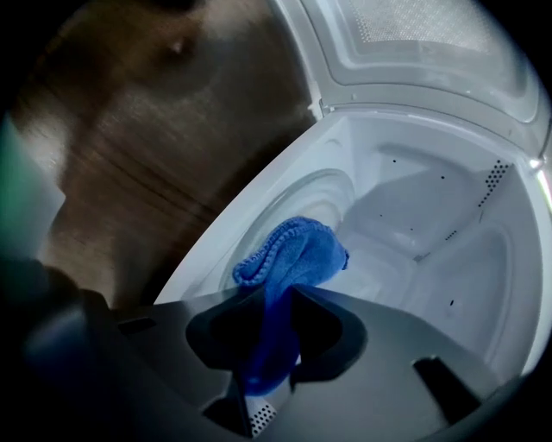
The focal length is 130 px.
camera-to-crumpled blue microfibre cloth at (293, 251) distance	10.8cm
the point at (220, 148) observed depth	9.5cm
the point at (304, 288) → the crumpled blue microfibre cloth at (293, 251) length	3.1cm
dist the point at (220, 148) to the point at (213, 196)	4.2cm
